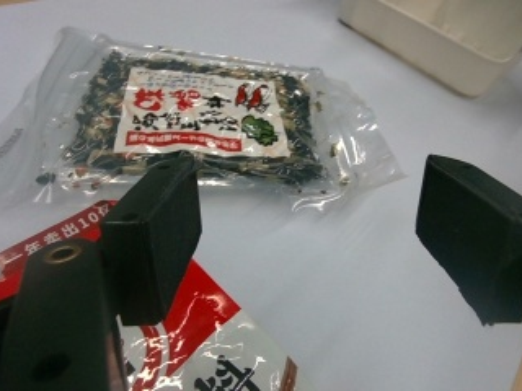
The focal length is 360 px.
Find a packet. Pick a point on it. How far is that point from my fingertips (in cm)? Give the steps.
Where the fingertips would meet: at (302, 180), depth ~ 10.8 cm
Packet: at (128, 103), depth ~ 25.9 cm
Ahead = object depth - fingertip depth = 25.9 - 10.8 = 15.1 cm
Right of the fingertips ~ -12.1 cm
Down from the fingertips ~ -6.3 cm
Distance = sqrt(ahead**2 + right**2 + down**2) = sqrt(15.1**2 + (-12.1)**2 + (-6.3)**2) = 20.3 cm
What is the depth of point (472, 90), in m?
0.397
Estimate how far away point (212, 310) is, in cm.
19.0
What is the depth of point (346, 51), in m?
0.422
